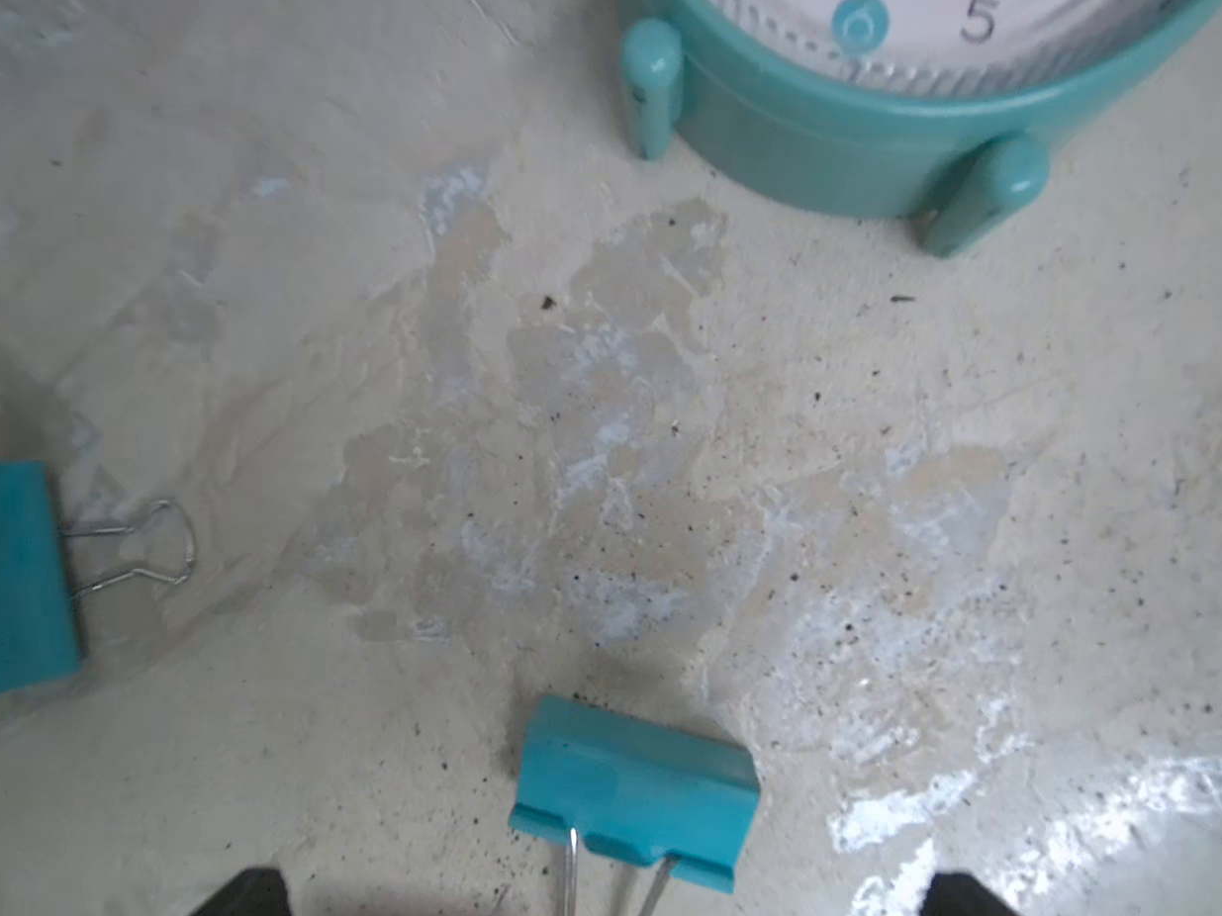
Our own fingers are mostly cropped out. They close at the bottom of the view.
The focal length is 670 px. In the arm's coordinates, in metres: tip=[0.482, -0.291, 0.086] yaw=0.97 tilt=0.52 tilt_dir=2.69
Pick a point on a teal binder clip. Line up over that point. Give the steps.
Teal binder clip: pixel (632, 789)
Where the gripper would land: (629, 794)
Offset right in the image ≈ 0.000 m
Offset up in the image ≈ 0.001 m
Image right, in the arm's axes = (cos(yaw), sin(yaw)) = (cos(0.97), sin(0.97)) = (0.565, 0.825)
Image up, in the arm's axes = (-sin(yaw), cos(yaw)) = (-0.825, 0.565)
Move = offset right × image right + offset up × image up = 0.000 × (0.565, 0.825) + 0.001 × (-0.825, 0.565) = (-0.001, 0.001) m
Goal = tip + move = (0.482, -0.291) + (-0.001, 0.001) = (0.481, -0.290) m
Distance to move = √((-0.001)² + 0.001²) = 0.001 m
Lined up before the move (within 0.02 m)? 0.001 < 0.02, so yes
